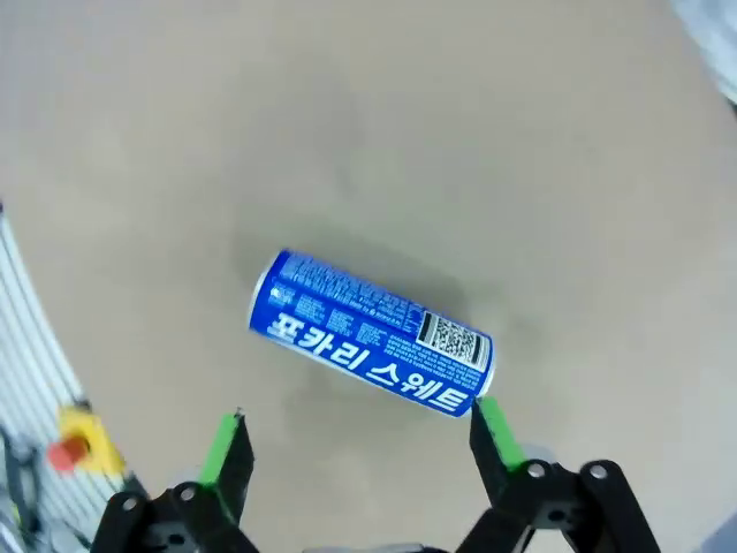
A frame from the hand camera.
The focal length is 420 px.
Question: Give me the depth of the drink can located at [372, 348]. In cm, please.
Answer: 20.0 centimetres

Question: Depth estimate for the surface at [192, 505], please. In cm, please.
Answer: 9.2 centimetres

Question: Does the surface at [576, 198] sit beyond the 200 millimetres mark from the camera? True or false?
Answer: True

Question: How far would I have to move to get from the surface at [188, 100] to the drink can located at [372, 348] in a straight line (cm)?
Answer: 20.7 centimetres

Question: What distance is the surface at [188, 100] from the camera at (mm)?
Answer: 247 millimetres

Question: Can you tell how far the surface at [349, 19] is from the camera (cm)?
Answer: 24.2 centimetres

